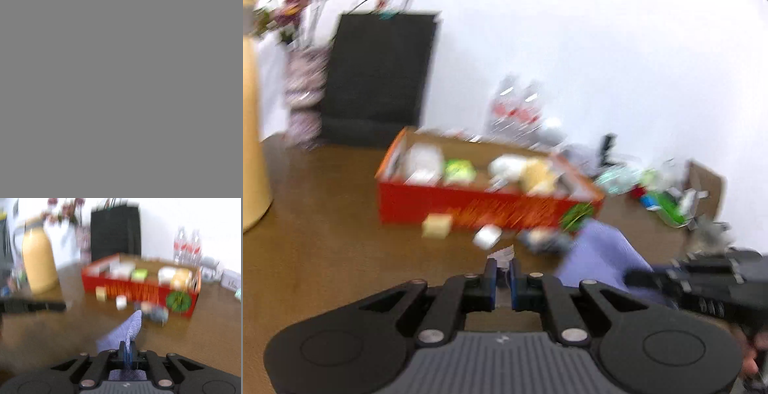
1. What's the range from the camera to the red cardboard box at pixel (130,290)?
31.8 cm.
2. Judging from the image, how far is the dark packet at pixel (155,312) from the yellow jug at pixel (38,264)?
Somewhere around 45.0 cm.
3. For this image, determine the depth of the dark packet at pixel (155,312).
The camera is 26.1 cm from the dark packet at pixel (155,312).
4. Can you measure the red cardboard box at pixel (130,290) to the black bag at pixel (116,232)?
Looks like 37.5 cm.
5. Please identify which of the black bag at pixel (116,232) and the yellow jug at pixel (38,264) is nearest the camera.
The nearer one is the yellow jug.
